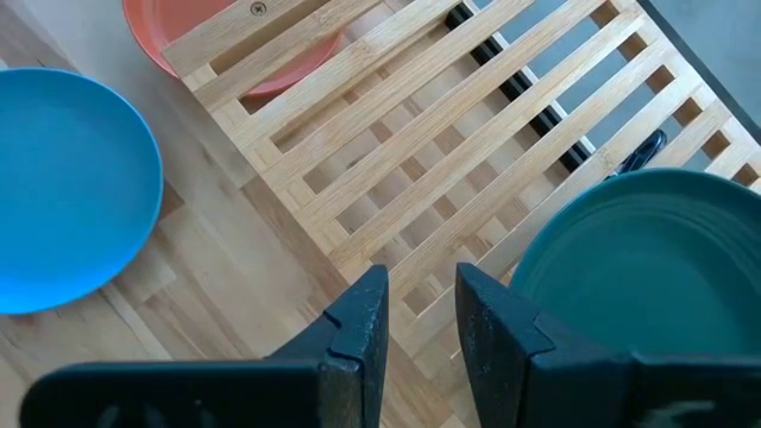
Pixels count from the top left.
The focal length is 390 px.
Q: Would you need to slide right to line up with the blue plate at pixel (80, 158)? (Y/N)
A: N.
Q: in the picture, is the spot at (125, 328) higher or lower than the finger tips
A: In the picture, the spot at (125, 328) appears lower than the finger tips.
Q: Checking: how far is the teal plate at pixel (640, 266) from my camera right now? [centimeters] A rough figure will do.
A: The depth is 20 cm.
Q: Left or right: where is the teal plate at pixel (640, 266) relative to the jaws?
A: Right for the teal plate at pixel (640, 266).
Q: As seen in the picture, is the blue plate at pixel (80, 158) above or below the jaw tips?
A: The blue plate at pixel (80, 158) appears above the jaw tips in the picture.
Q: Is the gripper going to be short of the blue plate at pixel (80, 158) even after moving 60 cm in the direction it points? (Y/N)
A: N.
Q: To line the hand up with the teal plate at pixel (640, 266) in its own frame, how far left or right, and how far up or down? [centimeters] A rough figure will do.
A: Move 12 cm to the right and 4 cm down.
